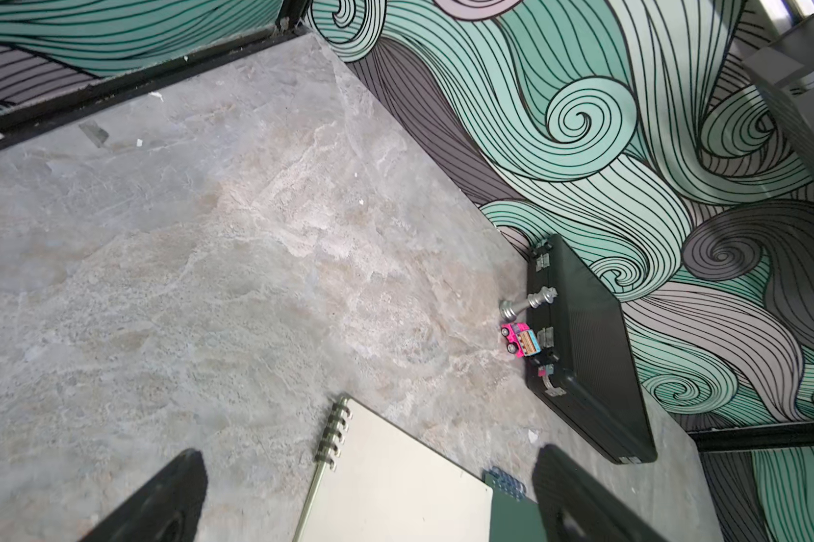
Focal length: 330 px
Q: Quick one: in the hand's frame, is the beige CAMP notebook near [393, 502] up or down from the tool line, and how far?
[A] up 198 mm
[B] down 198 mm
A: B
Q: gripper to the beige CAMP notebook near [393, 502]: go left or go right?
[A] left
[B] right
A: B
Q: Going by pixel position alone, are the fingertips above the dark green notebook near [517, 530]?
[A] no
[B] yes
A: B
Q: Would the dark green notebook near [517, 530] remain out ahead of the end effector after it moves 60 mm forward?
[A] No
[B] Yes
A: B
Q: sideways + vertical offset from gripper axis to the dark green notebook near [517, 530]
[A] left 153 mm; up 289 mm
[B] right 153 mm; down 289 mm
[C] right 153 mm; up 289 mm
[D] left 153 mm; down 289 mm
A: B
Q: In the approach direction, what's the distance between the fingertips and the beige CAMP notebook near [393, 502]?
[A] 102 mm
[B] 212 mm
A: A
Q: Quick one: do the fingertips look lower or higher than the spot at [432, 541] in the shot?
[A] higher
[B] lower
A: A
